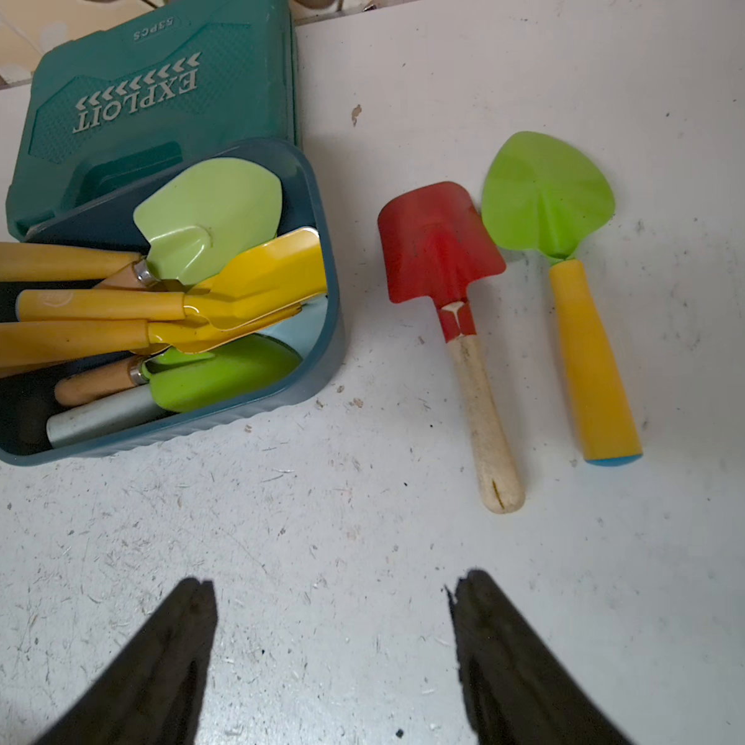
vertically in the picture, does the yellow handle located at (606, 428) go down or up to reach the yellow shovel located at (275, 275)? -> up
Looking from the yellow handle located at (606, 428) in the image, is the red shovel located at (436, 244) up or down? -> up
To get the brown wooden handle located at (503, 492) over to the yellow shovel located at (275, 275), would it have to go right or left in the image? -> left
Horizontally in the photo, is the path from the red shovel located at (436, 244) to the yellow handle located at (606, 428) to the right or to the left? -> right
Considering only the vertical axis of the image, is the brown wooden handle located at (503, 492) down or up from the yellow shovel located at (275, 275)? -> down
